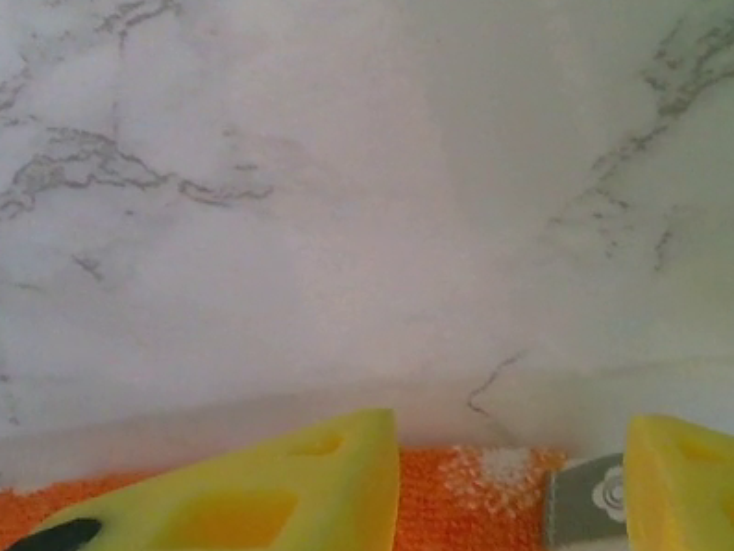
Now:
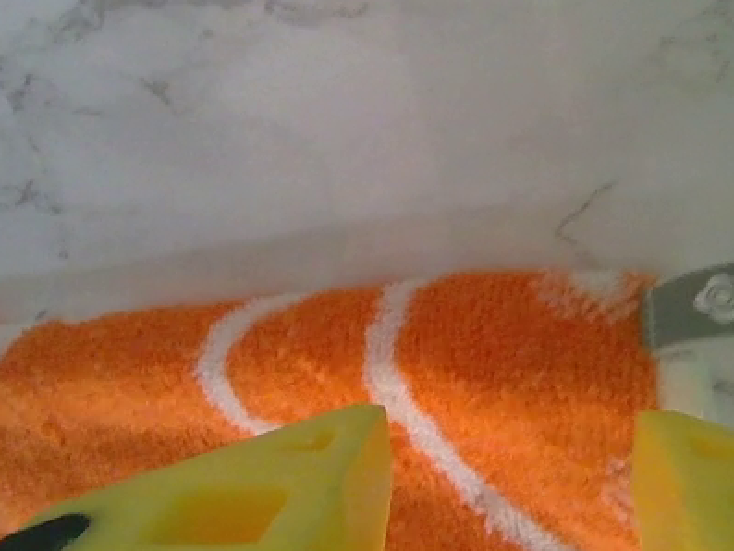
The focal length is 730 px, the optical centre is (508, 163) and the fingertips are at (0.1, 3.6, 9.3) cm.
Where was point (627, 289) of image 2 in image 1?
[532, 476]
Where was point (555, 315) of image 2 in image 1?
[459, 505]
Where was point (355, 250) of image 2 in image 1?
[278, 419]
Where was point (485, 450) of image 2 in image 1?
out of view
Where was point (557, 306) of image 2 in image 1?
[462, 494]
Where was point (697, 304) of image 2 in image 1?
[595, 498]
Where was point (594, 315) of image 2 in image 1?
[496, 507]
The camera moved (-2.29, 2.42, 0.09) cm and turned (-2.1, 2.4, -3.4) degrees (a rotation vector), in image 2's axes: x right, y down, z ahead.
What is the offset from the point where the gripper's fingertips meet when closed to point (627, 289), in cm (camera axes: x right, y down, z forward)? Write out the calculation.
Match in image 1: (532, 476)
Lens distortion: small
Without the rotation = (532, 476) rotated by (2.1, -2.4, 3.4) degrees = (484, 445)
Parallax in y = 445 - 289 = 156 px
Pixels from centre = 445 - 163 = 282 px
Depth = (focal length * move down - pixels from centre * move ahead) / parallax = (730 * 2.42 - 282 * 0.09) / 156 = (1766.6 - 25.38) / 156 = 1741.22 / 156 = 11.2 cm
Right of the camera = (x - centre x) * depth / focal length = (627 - 508) * 11.2 / 730 = 1.8 cm
Down from the camera = (y - centre y) * depth / focal length = (289 - 163) * 11.2 / 730 = 1.9 cm
Offset = (right, down, depth) - fingertips = (1.8, 1.9, 11.2) - (0.1, 3.6, 9.3) = (1.7, -1.7, 1.9) cm
Is that point where the fingertips would close? no
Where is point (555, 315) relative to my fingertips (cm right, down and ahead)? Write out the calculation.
Match in image 1: (459, 505)
Lens distortion: small
Without the rotation = (459, 505) rotated by (2.1, -2.4, 3.4) degrees = (410, 470)
Parallax in y = 470 - 315 = 155 px
Pixels from centre = 470 - 163 = 307 px
Depth = (focal length * move down - pixels from centre * move ahead) / parallax = (730 * 2.42 - 307 * 0.09) / 155 = (1766.6 - 27.63) / 155 = 1738.97 / 155 = 11.2 cm
Right of the camera = (x - centre x) * depth / focal length = (555 - 508) * 11.2 / 730 = 0.7 cm
Down from the camera = (y - centre y) * depth / focal length = (315 - 163) * 11.2 / 730 = 2.3 cm
Offset = (right, down, depth) - fingertips = (0.7, 2.3, 11.2) - (0.1, 3.6, 9.3) = (0.6, -1.3, 1.9) cm
Is that point where the fingertips would close? no
